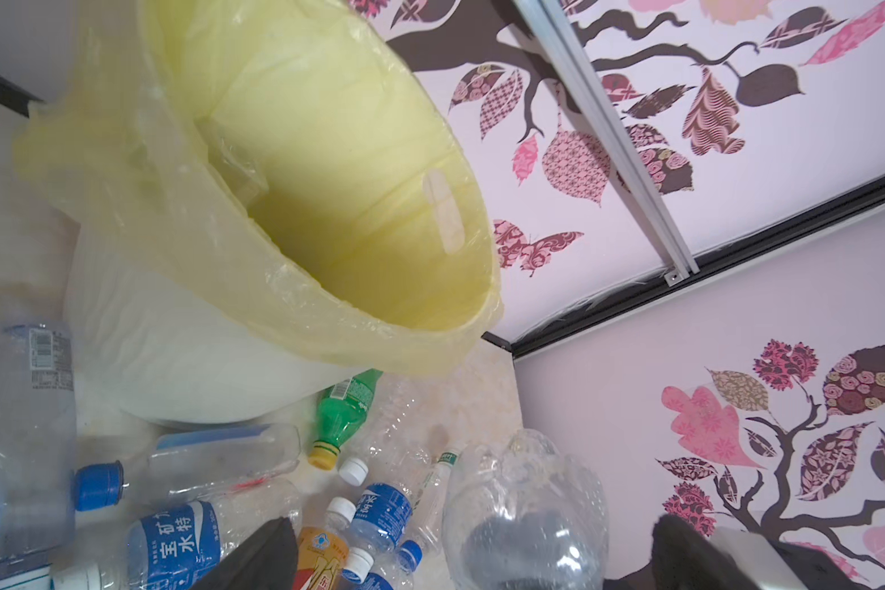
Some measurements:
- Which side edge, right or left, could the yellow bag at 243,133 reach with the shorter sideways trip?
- left
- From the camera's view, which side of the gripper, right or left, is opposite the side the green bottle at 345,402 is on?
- right
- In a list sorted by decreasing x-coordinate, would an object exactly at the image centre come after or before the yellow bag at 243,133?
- before
